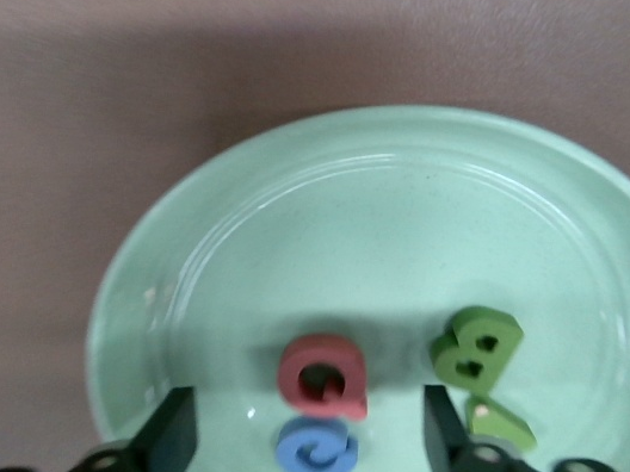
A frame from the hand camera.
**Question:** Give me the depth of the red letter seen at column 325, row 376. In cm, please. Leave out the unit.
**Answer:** 17.3

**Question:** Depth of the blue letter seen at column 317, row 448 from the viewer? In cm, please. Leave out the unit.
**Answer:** 18.1

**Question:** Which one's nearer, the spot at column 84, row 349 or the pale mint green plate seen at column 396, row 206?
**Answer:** pale mint green plate seen at column 396, row 206

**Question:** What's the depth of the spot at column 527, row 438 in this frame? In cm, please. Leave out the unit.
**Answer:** 17.2

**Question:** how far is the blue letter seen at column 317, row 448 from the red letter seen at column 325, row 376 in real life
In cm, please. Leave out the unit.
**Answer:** 3.2

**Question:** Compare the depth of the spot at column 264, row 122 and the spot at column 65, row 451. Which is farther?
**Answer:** spot at column 65, row 451

